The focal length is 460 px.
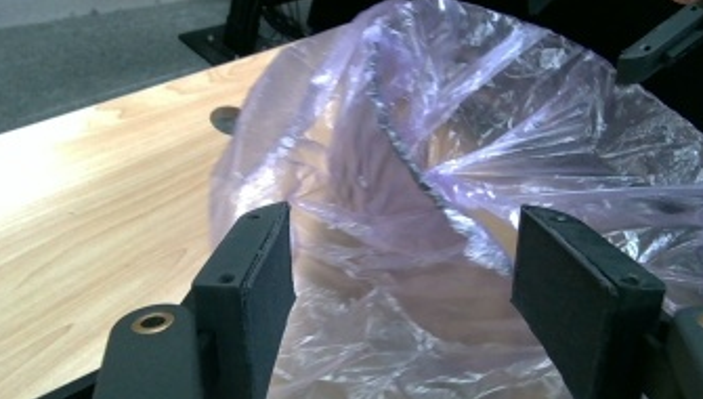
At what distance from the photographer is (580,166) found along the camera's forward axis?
9.94 inches

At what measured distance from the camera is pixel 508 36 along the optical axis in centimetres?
24.9

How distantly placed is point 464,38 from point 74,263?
317mm

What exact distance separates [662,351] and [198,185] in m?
0.416

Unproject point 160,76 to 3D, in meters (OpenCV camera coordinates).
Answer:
(-0.624, -0.402, 1.521)

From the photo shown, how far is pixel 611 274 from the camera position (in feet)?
0.224

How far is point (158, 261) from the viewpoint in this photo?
1.209ft

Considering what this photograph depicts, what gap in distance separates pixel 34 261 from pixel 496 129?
335 mm

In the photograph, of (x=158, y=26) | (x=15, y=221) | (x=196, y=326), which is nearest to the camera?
(x=196, y=326)

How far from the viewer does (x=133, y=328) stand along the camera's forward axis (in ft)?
0.221

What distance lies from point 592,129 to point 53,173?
0.414 m

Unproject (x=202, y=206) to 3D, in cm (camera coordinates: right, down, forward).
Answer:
(-13.5, 0.7, 41.8)

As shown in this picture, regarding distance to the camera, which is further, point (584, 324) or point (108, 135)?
point (108, 135)

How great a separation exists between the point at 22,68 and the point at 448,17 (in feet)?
5.012

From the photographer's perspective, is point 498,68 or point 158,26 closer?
point 498,68

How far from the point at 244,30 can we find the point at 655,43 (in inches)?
64.15

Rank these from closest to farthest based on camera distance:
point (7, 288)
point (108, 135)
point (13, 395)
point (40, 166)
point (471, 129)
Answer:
point (471, 129), point (13, 395), point (7, 288), point (40, 166), point (108, 135)

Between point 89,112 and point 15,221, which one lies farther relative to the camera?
point 89,112

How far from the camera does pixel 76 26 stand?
1.547 meters

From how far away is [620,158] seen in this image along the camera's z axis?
252 mm

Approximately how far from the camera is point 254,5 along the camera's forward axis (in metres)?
1.610

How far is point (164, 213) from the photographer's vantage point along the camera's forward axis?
1.314 ft

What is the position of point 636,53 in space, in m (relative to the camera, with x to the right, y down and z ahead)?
(0.134, -0.069, 0.211)
